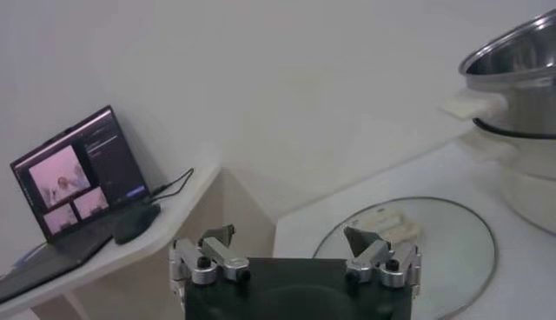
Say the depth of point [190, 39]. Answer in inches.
About 25.3 inches
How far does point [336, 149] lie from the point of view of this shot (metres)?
About 0.693 metres
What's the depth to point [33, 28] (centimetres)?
About 66.7 centimetres
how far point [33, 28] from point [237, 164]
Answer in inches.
About 22.6 inches
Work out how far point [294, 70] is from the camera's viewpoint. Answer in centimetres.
About 64.5 centimetres
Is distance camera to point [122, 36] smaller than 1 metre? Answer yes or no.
Yes
